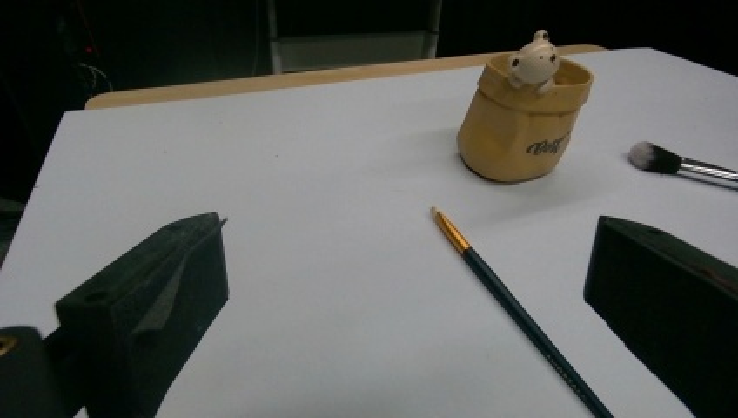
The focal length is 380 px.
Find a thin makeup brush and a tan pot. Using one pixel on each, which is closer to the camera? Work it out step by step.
Thin makeup brush: at (650, 157), depth ≈ 31.0 cm
Tan pot: at (514, 136), depth ≈ 26.5 cm
Comparison: 26.5 < 31.0
Closer to the camera: tan pot
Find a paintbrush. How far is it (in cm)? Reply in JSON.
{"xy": [489, 281], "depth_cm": 21.1}
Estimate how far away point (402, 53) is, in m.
1.825
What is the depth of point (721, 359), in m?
0.062
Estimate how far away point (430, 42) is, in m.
1.784
